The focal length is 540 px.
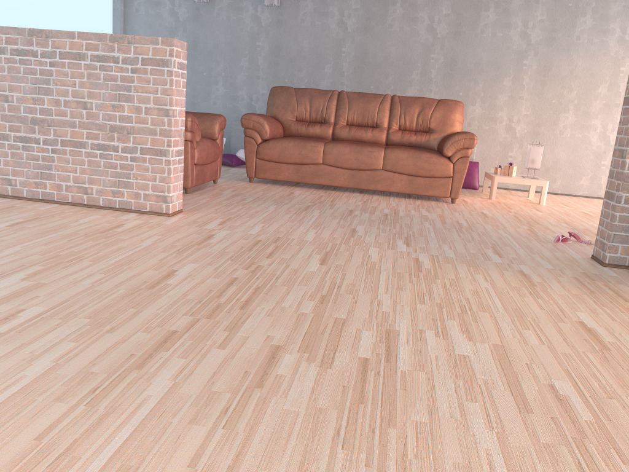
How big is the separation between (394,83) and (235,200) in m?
3.22

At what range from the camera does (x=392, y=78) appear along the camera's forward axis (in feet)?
21.4

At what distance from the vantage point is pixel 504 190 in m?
6.51

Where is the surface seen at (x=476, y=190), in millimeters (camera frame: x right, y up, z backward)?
(1867, 526, -6261)

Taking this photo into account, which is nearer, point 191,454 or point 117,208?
point 191,454

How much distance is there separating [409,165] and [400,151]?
5.9 inches

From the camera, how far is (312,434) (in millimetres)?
1218

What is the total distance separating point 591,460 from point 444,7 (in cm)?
601

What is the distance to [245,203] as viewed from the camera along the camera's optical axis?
4.11m

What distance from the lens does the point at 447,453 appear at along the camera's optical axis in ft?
3.91

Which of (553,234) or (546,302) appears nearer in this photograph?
(546,302)

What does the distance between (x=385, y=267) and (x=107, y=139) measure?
6.28ft

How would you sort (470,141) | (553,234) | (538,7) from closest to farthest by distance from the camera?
(553,234)
(470,141)
(538,7)

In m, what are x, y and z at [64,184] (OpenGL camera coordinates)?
(-1.59, 0.33, -3.45)

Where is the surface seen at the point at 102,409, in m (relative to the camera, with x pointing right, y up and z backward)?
(-0.48, -0.40, -1.25)

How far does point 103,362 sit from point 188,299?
548 mm

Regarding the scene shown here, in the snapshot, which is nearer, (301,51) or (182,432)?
(182,432)

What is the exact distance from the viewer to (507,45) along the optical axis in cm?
625

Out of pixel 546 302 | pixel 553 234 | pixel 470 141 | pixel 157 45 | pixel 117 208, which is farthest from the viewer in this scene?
pixel 470 141

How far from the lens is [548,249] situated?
337cm

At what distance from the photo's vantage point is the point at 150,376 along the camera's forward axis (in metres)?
1.41

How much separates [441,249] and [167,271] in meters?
1.59

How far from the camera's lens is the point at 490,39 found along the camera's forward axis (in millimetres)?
6262
